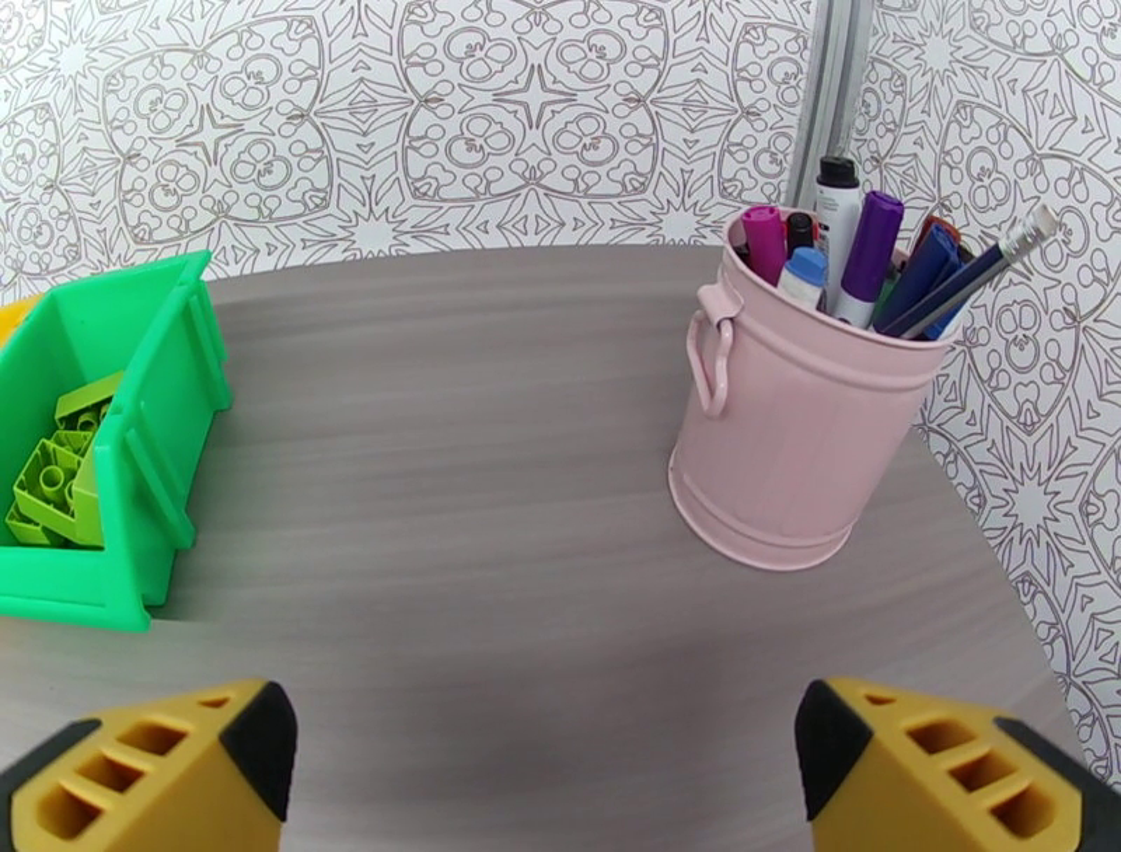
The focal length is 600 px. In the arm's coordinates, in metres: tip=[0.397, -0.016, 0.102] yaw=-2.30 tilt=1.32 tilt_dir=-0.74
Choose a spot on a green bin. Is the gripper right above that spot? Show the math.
Green bin: pixel (142, 433)
Spot straight below the gripper: (560, 818)
Offset right in the picture ≈ -0.155 m
Offset up in the picture ≈ 0.099 m
Picture right, in the arm's axes = (cos(yaw), sin(yaw)) = (cos(-2.30), sin(-2.30)) = (-0.666, -0.746)
Picture up, in the arm's axes = (-sin(yaw), cos(yaw)) = (0.746, -0.666)
Move = offset right * picture right + offset up * picture up = -0.155 * (-0.666, -0.746) + 0.099 * (0.746, -0.666) = (0.177, 0.050) m
New position = tip + move = (0.397, -0.016) + (0.177, 0.050) = (0.574, 0.034) m
Distance to move = sqrt(0.177^2 + 0.050^2) = 0.184 m
Lined up (within 0.02 m)? 0.184 >= 0.02, so no
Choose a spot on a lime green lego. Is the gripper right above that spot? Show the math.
Lime green lego: pixel (83, 407)
Spot straight below the gripper: (560, 818)
Offset right in the picture ≈ -0.239 m
Offset up in the picture ≈ 0.139 m
Picture right, in the arm's axes = (cos(yaw), sin(yaw)) = (cos(-2.30), sin(-2.30)) = (-0.666, -0.746)
Picture up, in the arm's axes = (-sin(yaw), cos(yaw)) = (0.746, -0.666)
Move = offset right * picture right + offset up * picture up = -0.239 * (-0.666, -0.746) + 0.139 * (0.746, -0.666) = (0.263, 0.086) m
New position = tip + move = (0.397, -0.016) + (0.263, 0.086) = (0.660, 0.070) m
Distance to move = sqrt(0.263^2 + 0.086^2) = 0.277 m
Lined up (within 0.02 m)? 0.277 >= 0.02, so no
